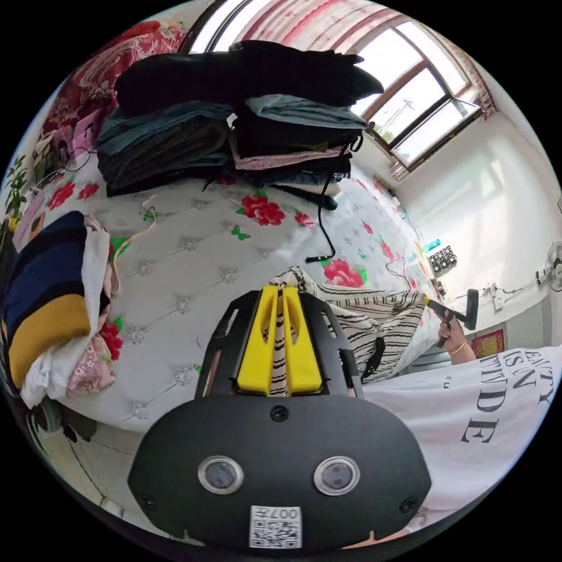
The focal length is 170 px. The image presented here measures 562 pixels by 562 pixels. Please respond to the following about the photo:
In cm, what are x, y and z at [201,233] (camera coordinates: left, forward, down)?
(21.3, 39.5, -13.8)

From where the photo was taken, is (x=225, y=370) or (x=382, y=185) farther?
(x=382, y=185)

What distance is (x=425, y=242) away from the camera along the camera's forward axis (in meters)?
1.58

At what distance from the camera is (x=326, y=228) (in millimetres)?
649

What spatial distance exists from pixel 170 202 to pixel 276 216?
34.5 centimetres

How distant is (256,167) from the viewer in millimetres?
439

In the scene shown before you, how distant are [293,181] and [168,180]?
1.450ft

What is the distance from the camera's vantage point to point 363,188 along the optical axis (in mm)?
1195

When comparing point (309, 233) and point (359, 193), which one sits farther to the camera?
point (359, 193)

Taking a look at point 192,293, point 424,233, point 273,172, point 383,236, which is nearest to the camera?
point 192,293

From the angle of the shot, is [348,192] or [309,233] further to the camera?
[348,192]

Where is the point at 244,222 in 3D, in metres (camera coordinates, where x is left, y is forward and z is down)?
(0.114, 0.472, -0.192)

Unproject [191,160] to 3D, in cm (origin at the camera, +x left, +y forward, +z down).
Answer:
(25.6, 34.3, -35.3)

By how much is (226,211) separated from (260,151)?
0.692 ft

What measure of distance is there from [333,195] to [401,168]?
1.76 metres

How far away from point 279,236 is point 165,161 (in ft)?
1.37

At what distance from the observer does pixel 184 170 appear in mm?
396

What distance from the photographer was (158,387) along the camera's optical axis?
22.7 centimetres

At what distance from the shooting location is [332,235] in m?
0.65

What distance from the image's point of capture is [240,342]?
77mm

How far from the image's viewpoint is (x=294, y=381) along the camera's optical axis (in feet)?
0.20

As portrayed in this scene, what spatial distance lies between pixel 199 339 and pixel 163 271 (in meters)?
0.17

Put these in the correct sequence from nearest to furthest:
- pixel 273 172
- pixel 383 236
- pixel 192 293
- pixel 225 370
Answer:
pixel 225 370 → pixel 192 293 → pixel 273 172 → pixel 383 236
